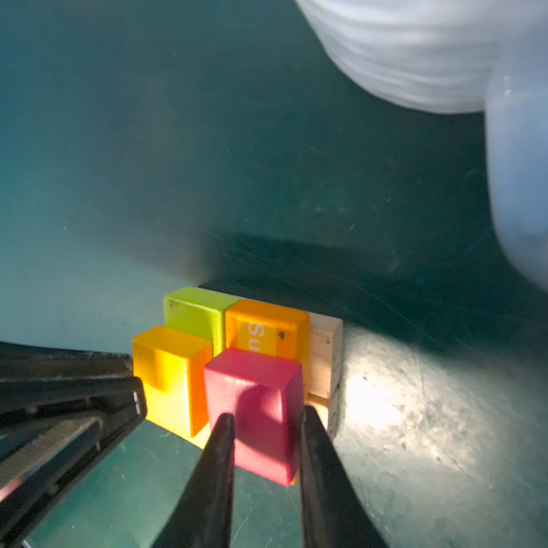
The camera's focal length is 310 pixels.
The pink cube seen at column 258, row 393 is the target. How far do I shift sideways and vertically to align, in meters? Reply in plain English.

The move is 0.001 metres to the right and 0.014 metres up.

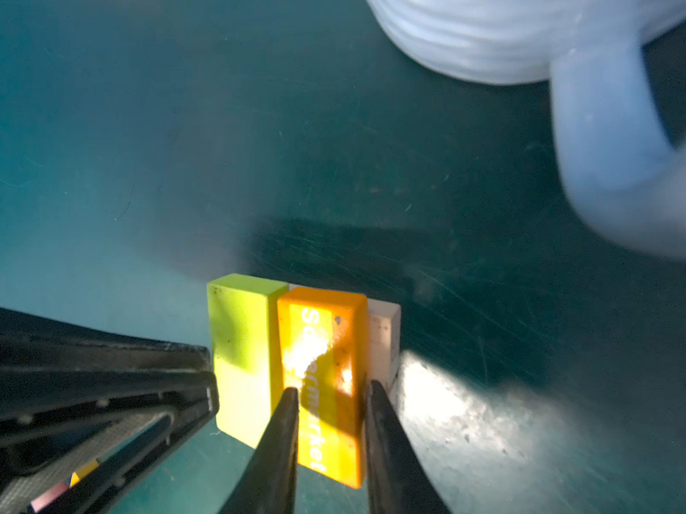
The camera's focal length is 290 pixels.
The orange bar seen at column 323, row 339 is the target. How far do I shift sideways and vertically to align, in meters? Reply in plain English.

The move is 0.001 metres to the right and 0.020 metres up.

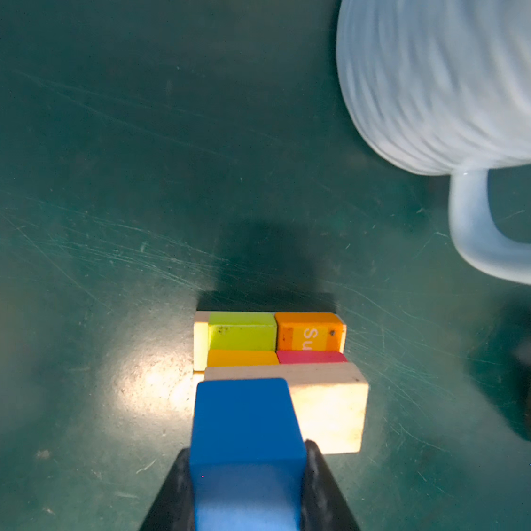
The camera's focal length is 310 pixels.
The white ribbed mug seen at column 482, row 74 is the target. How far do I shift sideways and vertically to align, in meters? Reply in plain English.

The move is 0.057 metres to the right and 0.094 metres up.

